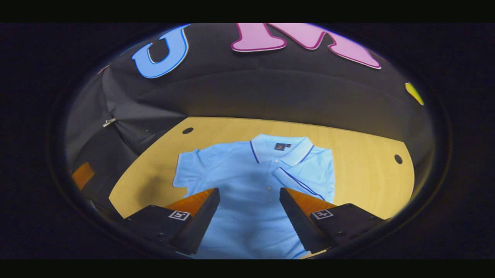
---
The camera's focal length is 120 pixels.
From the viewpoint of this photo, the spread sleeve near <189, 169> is 12.0 inches away.
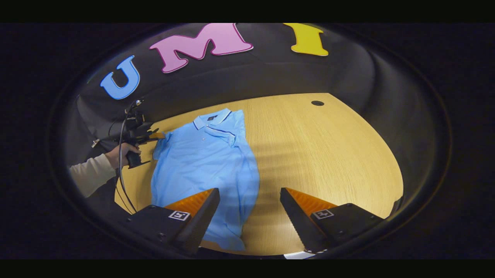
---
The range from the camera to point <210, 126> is 16.9 inches.
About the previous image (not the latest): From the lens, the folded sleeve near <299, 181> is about 9.3 inches away.
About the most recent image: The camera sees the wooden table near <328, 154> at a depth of 9.6 inches.
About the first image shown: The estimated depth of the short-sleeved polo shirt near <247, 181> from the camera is 10.1 inches.
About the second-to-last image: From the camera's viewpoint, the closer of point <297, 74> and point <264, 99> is point <297, 74>.
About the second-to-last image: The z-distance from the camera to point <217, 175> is 11.1 inches.
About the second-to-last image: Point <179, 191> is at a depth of 9.8 inches.
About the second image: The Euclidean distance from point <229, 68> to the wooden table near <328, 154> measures 20.3 inches.
